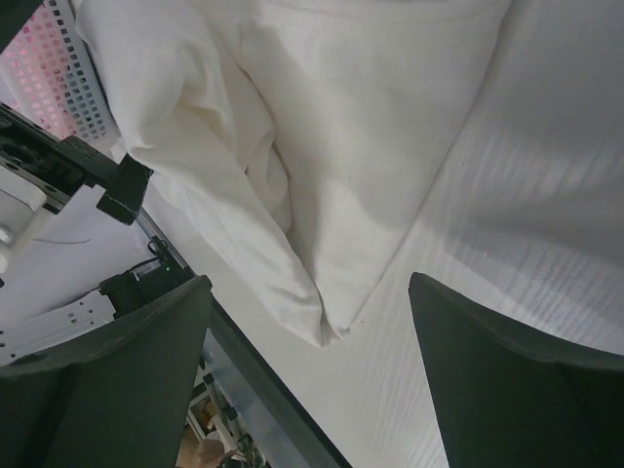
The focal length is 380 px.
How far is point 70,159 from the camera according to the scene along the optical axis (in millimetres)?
248

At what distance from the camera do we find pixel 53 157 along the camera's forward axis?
0.245 m

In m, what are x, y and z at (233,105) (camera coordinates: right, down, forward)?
(-0.041, -0.069, 0.195)

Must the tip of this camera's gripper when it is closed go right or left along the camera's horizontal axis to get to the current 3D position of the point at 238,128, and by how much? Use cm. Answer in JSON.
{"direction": "left", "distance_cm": 3.7}

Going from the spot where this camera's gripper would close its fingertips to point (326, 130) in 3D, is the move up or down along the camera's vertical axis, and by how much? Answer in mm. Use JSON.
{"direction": "up", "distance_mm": 71}

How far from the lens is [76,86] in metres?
0.520

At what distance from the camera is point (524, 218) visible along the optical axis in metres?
0.128

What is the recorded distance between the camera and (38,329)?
52.6 cm

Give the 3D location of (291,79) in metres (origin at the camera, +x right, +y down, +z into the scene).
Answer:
(-0.011, -0.078, 0.186)

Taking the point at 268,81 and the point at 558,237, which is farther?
the point at 268,81

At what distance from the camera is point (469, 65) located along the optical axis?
119 mm

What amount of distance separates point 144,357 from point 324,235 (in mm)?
151

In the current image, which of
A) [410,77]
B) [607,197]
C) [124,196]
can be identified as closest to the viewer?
[607,197]

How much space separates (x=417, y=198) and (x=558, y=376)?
0.109 meters

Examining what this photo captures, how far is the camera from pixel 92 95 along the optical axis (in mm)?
543

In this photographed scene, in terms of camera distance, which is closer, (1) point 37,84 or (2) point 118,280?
(1) point 37,84

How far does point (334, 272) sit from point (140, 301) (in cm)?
54.1

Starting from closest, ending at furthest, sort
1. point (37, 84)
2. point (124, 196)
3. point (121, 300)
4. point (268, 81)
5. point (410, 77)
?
point (410, 77)
point (268, 81)
point (124, 196)
point (37, 84)
point (121, 300)

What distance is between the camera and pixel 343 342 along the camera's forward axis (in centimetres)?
28.5

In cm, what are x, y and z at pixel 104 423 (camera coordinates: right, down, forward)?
(-4.1, 3.6, 7.4)

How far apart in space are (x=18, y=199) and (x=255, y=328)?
343mm

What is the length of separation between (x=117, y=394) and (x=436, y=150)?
0.417 feet

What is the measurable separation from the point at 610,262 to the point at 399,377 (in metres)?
0.158

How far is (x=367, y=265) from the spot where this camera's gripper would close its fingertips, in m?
0.069

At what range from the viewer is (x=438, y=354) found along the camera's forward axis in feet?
0.387

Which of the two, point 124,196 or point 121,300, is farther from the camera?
point 121,300

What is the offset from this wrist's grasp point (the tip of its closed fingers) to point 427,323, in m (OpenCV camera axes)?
(0.040, 0.011, -0.020)
